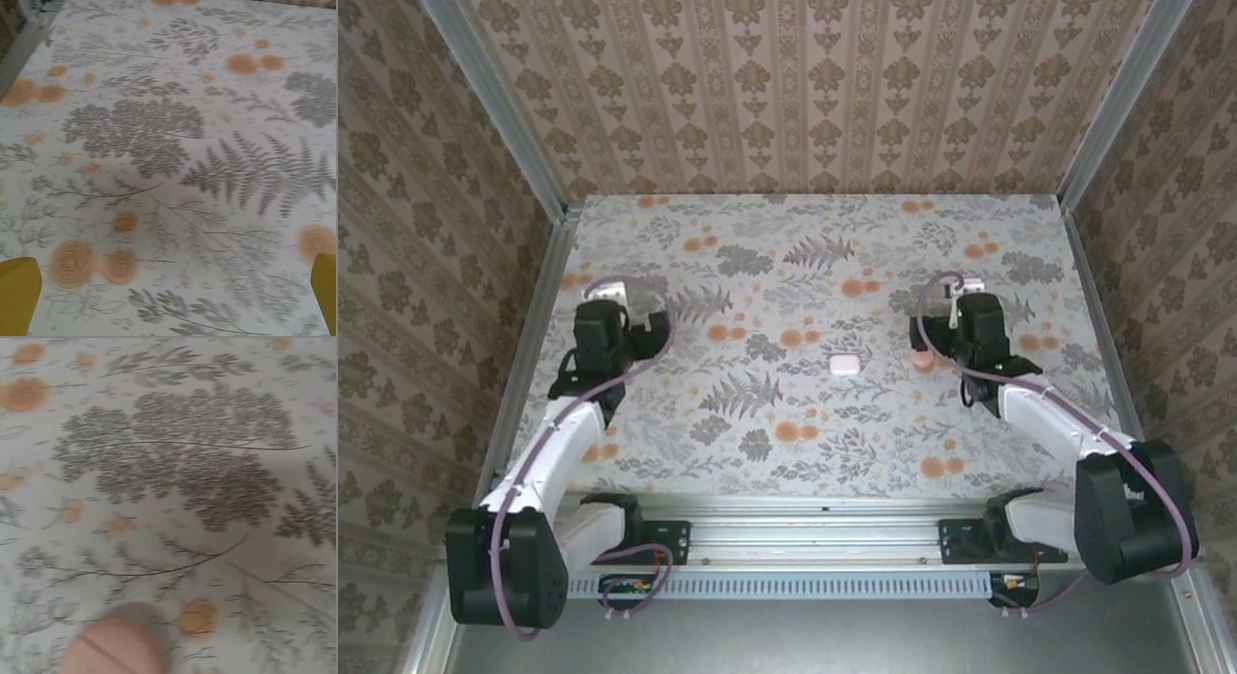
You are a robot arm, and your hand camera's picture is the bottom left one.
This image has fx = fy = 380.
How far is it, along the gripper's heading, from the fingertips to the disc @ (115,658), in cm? ~5cm
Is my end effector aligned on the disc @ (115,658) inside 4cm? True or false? False
